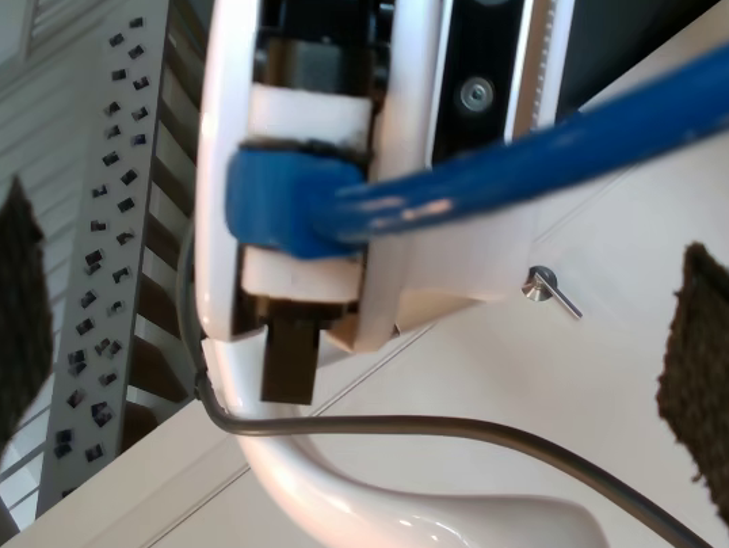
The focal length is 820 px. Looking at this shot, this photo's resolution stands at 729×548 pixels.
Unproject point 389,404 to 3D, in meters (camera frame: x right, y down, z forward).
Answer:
(0.049, 0.257, 1.623)

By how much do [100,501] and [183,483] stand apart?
154mm

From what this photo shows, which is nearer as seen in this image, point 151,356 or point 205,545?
point 205,545

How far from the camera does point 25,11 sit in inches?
123.87

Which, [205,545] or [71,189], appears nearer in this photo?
[205,545]

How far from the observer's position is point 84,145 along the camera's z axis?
305.8 cm

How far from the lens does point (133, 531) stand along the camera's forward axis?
1.49m

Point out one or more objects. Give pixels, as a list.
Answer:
- cable (553, 155)

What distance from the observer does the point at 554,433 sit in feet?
5.17

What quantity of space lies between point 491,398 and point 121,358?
1.60 metres

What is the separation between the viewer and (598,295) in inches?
63.69

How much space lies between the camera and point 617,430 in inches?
61.52

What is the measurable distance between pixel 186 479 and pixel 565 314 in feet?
2.56

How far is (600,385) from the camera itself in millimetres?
1583

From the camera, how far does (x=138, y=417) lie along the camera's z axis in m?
2.86

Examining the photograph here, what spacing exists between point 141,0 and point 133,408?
1.57m

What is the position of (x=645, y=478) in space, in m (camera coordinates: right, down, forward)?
(0.524, 0.380, 1.540)
